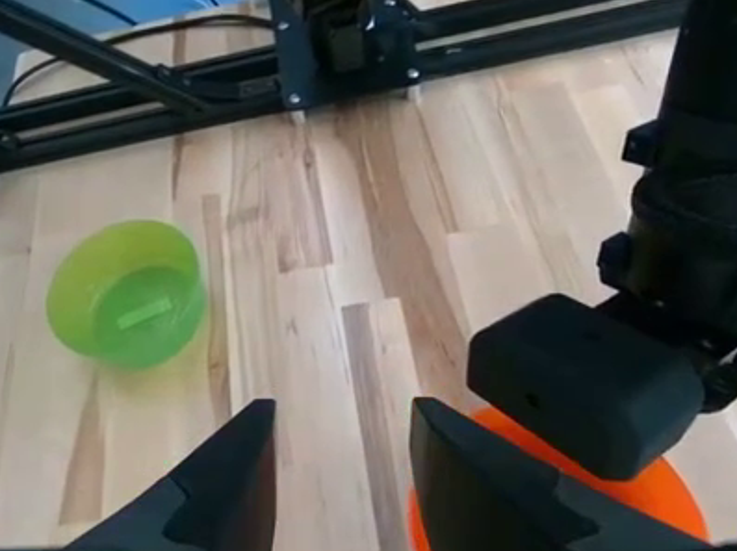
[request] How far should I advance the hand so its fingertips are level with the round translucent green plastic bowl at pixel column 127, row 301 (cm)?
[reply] 36.4 cm.
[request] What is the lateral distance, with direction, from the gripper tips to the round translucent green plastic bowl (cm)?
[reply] Left by 14.5 cm.
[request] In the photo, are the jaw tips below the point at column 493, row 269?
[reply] Yes.
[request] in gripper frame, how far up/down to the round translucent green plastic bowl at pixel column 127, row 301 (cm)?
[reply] Down by 10.0 cm.
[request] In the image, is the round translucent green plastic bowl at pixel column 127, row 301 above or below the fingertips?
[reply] Above.
